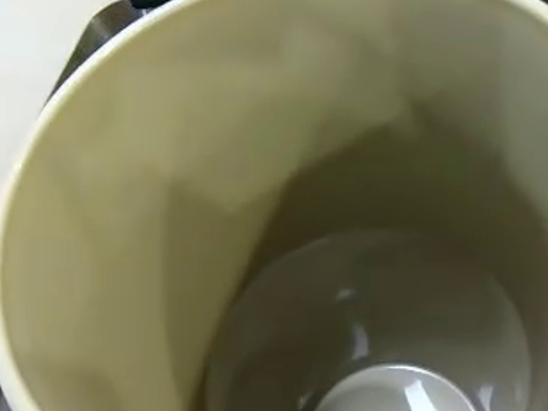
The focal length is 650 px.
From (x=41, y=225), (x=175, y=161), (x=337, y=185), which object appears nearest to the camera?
(x=41, y=225)

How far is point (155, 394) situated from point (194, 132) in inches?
2.07

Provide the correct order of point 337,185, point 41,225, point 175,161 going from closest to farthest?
point 41,225, point 175,161, point 337,185

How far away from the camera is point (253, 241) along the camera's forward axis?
15.3 cm

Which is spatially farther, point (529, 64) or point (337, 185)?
point (337, 185)

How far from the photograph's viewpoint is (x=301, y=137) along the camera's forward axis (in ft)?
0.453

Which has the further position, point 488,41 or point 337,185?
point 337,185

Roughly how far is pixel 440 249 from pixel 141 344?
7.7cm

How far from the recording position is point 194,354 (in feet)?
0.479

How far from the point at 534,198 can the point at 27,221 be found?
0.093m

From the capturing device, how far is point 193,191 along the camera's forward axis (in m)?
0.133

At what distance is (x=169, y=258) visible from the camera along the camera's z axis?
13.4cm

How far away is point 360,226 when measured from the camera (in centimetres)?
16.1

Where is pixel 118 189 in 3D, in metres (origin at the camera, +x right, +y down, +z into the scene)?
(-0.029, -0.003, 0.118)

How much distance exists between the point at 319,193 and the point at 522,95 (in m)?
0.057

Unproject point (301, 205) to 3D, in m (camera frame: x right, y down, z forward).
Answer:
(0.006, 0.000, 0.152)

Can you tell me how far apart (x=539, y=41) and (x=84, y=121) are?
0.078 metres

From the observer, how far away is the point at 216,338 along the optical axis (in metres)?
0.153

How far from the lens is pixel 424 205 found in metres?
0.150

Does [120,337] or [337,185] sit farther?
[337,185]

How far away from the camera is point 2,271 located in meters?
0.089

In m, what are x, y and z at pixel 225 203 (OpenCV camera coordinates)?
(-0.011, 0.000, 0.141)
